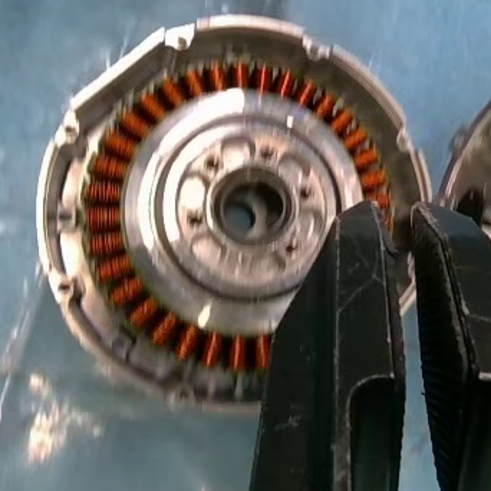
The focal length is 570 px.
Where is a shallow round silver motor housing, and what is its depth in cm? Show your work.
Location: (203, 165)
Opposite edges: (80, 340), (347, 54)
Size in pixels = √((347 − 80)² + (340 − 54)²) = 391 px
Physical size ≈ 9.0 cm
Distance = focal length × physical size ÷ size in pixels = 570 × 9.0 ÷ 391 = 13.1 cm
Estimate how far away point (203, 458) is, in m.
0.15
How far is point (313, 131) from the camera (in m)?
0.14
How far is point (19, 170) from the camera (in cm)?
15.5
